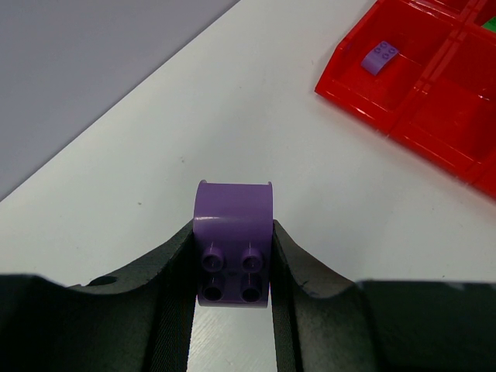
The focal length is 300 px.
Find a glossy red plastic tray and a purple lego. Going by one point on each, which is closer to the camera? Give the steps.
Glossy red plastic tray: pixel (428, 118), depth ≈ 44.7 cm
Purple lego: pixel (233, 213), depth ≈ 12.1 cm
Depths: 12.1 < 44.7
Closer to the camera: purple lego
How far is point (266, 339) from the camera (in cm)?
33.4
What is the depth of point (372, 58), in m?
0.469
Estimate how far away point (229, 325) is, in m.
0.347
